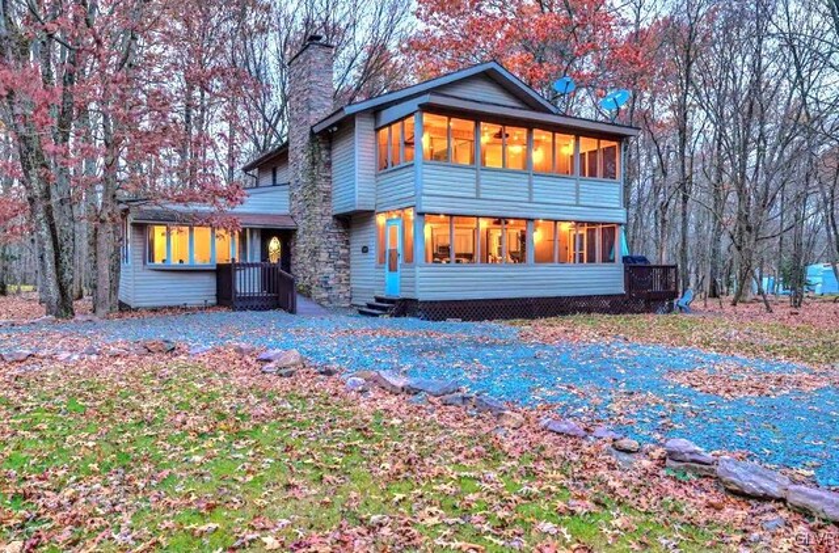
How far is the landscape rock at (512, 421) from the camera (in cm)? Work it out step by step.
Edge pixels: (498, 416), (523, 423)
Real span: about 26.1 cm
Span in pixels = sqrt((523 - 498)^2 + (423 - 416)^2) = 26 px
Focal length: about 550 px
Depth = focal length * real span / span in pixels = 550 * 26.1 / 26 = 552.1 cm
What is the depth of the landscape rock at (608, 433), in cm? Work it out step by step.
Edge pixels: (592, 433), (622, 437)
Real span: about 28.4 cm
Span in pixels = sqrt((622 - 592)^2 + (437 - 433)^2) = 30 px
Depth = focal length * real span / span in pixels = 550 * 28.4 / 30 = 520.7 cm
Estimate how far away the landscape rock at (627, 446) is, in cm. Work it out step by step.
Edge pixels: (612, 442), (640, 448)
Real span: about 24.1 cm
Span in pixels = sqrt((640 - 612)^2 + (448 - 442)^2) = 29 px
Depth = focal length * real span / span in pixels = 550 * 24.1 / 29 = 457.1 cm
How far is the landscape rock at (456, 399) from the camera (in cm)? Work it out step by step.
Edge pixels: (439, 398), (472, 398)
Real span: about 36.4 cm
Span in pixels = 472 - 439 = 33 px
Depth = focal length * real span / span in pixels = 550 * 36.4 / 33 = 606.7 cm
